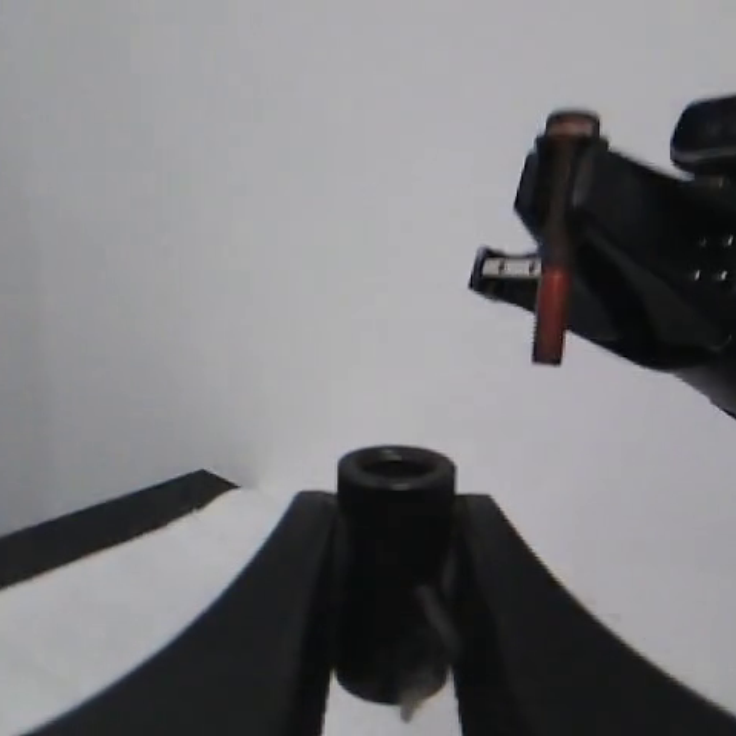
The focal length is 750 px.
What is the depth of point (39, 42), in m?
0.920
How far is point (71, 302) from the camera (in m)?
0.980
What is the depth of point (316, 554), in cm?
9.4
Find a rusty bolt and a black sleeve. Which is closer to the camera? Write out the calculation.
Rusty bolt: at (552, 259), depth: about 22.7 cm
Black sleeve: at (396, 592), depth: about 10.9 cm
Comparison: 10.9 < 22.7
Closer: black sleeve
